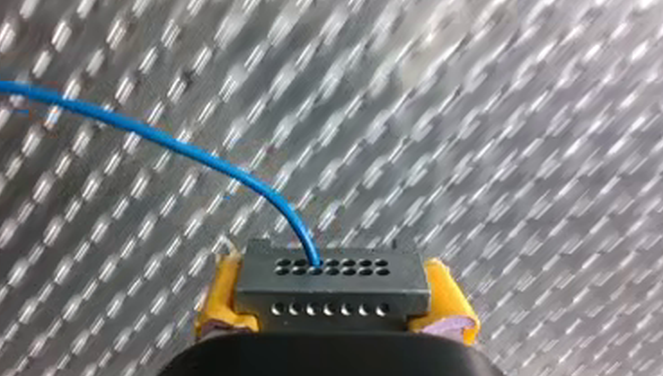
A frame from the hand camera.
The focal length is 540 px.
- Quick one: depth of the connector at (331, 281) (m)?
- 0.130m.
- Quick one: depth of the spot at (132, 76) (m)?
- 0.211m.
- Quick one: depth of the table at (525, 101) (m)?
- 0.231m.
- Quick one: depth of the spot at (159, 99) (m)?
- 0.216m.
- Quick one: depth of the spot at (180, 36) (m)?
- 0.207m.
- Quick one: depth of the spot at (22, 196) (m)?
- 0.228m.
